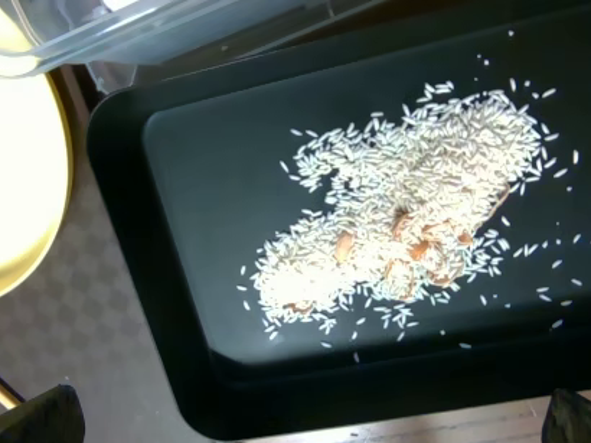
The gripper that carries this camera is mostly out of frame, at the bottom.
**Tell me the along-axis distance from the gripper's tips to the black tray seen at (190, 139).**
17.6 cm

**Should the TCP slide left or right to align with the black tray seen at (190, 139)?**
left

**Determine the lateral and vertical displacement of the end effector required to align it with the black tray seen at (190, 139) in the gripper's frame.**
left: 6.2 cm / up: 2.6 cm

